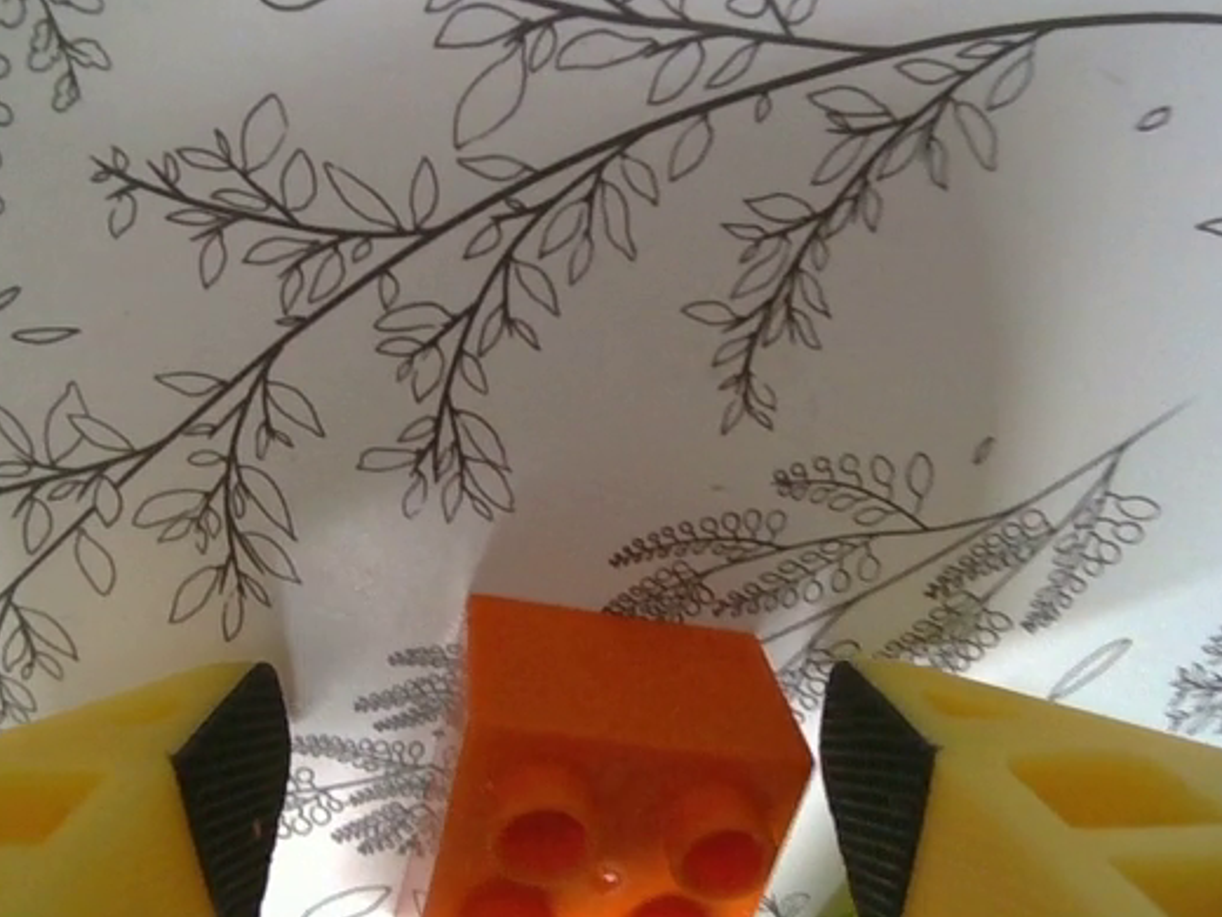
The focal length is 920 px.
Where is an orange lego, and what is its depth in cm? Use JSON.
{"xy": [635, 760], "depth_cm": 7.9}
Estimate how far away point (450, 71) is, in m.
0.077
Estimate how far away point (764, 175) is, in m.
0.081
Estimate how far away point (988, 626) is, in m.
0.100
